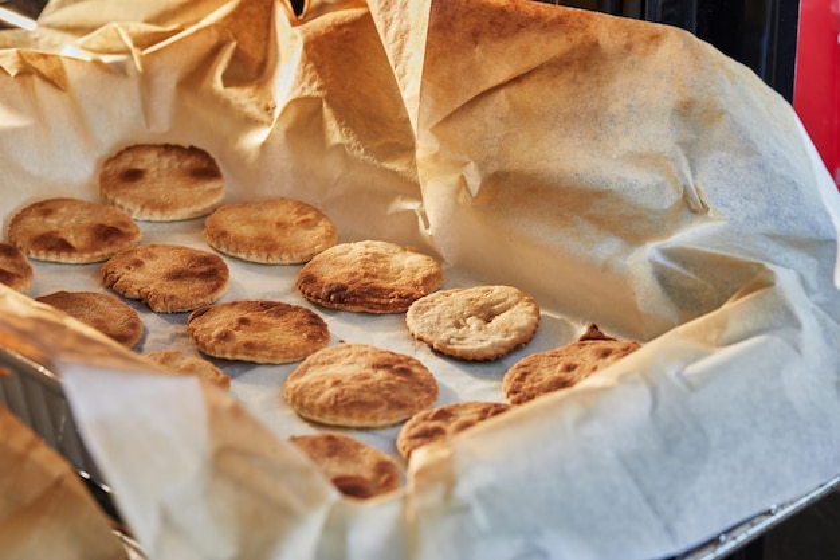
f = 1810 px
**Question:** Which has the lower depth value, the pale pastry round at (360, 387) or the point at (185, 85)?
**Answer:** the pale pastry round at (360, 387)

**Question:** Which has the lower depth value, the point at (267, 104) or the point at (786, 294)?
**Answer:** the point at (786, 294)

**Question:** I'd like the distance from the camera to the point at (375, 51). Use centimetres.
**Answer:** 93.6 cm

